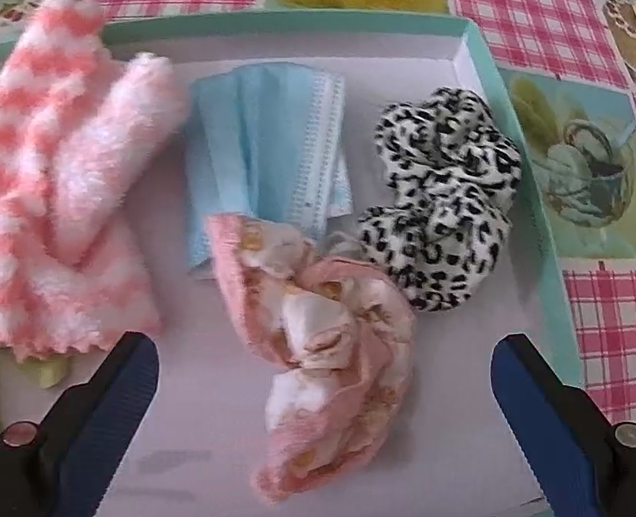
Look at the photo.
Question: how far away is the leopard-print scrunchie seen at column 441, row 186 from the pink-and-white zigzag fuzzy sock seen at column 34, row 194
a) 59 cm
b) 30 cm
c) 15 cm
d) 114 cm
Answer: c

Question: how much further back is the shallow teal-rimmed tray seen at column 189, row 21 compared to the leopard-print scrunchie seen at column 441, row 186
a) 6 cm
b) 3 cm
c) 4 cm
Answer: b

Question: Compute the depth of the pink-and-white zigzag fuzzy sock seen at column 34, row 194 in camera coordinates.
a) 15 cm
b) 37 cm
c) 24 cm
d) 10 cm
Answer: a

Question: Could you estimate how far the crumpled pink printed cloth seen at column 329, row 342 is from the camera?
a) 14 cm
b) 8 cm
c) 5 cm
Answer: a

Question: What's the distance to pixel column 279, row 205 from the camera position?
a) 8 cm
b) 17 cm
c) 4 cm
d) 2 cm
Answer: b

